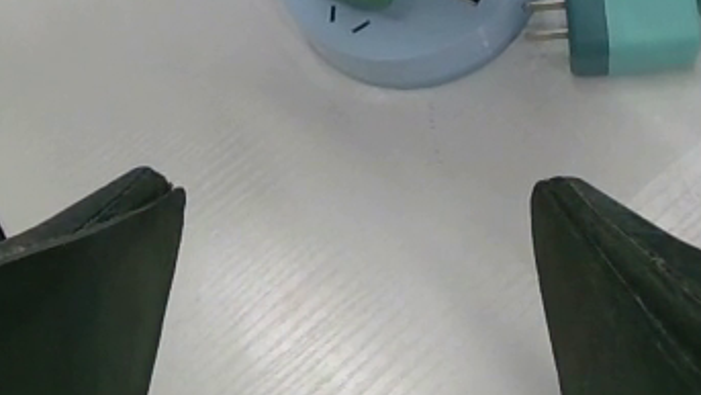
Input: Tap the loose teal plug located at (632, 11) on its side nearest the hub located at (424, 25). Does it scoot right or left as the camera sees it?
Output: right
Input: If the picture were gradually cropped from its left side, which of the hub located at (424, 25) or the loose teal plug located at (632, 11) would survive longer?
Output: the loose teal plug
